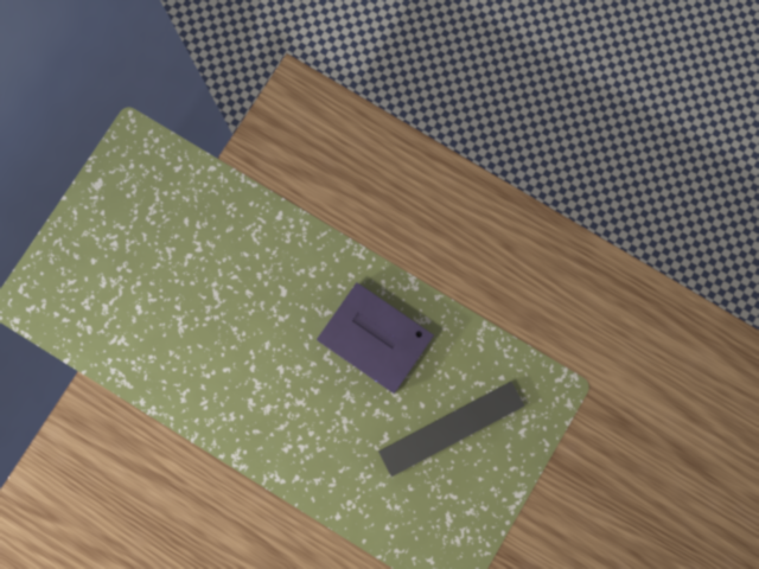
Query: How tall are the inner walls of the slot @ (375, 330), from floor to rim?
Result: 5 millimeters
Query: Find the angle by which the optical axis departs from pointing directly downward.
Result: 8 deg
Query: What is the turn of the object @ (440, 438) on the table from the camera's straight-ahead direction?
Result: 61 deg
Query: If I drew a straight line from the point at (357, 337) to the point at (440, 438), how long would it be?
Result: 150 millimeters
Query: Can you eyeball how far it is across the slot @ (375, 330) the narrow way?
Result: 13 millimeters
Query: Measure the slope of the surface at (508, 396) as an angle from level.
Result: 0 deg
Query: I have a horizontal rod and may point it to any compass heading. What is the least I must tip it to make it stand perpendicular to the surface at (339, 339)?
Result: 90 deg
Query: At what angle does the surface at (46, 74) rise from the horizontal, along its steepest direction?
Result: 90 deg
